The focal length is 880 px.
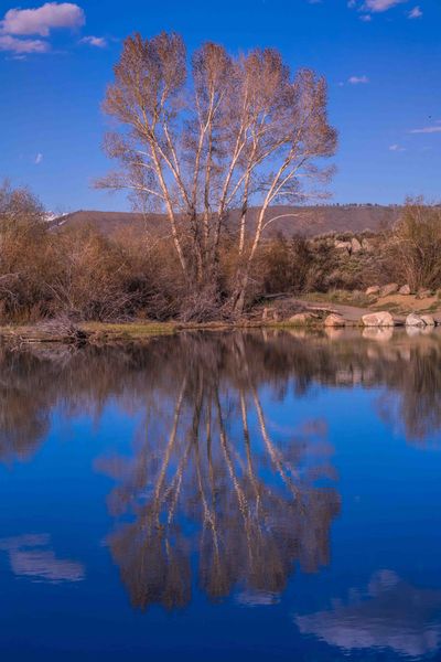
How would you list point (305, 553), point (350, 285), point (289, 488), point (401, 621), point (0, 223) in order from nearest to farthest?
1. point (401, 621)
2. point (305, 553)
3. point (289, 488)
4. point (0, 223)
5. point (350, 285)

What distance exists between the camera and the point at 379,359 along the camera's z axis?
1856 cm

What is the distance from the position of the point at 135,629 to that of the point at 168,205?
2689cm

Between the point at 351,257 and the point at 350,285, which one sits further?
the point at 351,257

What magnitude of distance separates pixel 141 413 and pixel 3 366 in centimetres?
684

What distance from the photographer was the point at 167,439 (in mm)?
9828

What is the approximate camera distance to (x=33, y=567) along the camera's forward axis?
5.74m

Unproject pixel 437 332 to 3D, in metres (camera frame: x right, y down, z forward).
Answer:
(6.62, 0.05, 27.02)

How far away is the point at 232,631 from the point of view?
4.73 m

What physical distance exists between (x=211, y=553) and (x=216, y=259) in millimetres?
27170

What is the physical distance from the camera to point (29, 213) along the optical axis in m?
37.0

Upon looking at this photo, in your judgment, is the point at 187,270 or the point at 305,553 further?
the point at 187,270

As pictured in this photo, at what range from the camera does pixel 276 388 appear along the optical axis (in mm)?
14078

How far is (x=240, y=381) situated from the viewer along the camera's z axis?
49.1 feet

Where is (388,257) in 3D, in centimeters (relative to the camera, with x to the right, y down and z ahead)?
(734, -320, 3859)

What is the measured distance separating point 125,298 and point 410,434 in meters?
18.2

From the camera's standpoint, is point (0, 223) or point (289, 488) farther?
point (0, 223)

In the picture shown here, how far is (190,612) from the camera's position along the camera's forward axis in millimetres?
4969

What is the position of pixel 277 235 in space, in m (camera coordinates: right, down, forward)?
(2.74, -4.59, 42.56)

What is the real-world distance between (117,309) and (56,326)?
4522mm

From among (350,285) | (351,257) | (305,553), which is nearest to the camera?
(305,553)

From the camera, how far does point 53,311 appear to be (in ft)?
89.1

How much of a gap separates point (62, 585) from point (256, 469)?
318 centimetres
